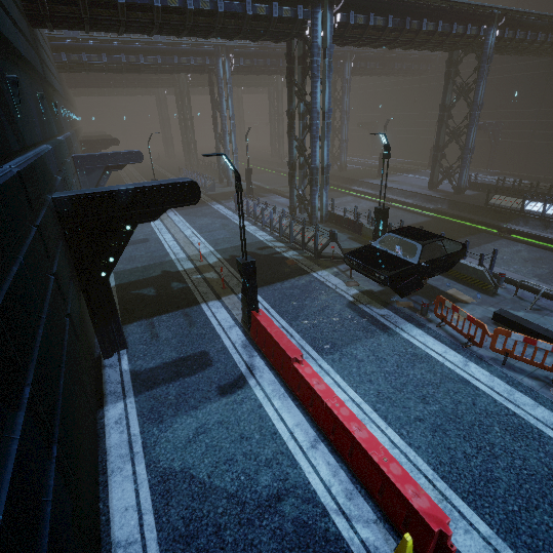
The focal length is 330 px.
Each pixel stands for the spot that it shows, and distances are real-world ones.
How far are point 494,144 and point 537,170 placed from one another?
195 inches

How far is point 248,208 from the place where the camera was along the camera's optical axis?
22575 millimetres

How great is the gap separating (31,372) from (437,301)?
35.2ft

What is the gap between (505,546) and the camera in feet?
18.2

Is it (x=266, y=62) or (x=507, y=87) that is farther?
(x=507, y=87)

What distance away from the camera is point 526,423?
24.8ft

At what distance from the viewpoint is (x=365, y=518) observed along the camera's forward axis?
235 inches

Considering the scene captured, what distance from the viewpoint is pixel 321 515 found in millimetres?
6034

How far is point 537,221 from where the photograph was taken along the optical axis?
20.4m

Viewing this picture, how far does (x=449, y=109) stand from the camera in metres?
25.6

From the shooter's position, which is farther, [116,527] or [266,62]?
[266,62]

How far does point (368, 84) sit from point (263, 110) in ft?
121

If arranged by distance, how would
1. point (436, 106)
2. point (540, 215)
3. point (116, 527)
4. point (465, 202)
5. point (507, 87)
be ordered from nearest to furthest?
1. point (116, 527)
2. point (540, 215)
3. point (465, 202)
4. point (507, 87)
5. point (436, 106)

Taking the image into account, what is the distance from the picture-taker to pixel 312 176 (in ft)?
63.1

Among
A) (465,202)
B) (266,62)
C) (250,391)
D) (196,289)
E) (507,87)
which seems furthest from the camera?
(507,87)

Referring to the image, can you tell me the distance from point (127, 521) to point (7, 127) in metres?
7.73

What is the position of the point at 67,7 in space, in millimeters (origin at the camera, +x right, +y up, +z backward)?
(-7781, 10008, -11738)

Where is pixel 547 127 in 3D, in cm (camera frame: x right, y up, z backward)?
(2535, 1399, -3039)

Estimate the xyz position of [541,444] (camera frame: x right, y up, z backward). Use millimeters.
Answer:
(5553, -3513, -7086)

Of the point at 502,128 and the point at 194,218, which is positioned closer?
the point at 194,218

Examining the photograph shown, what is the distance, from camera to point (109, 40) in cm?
2365

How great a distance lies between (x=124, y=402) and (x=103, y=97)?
84.1 metres

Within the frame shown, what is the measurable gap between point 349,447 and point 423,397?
8.93ft
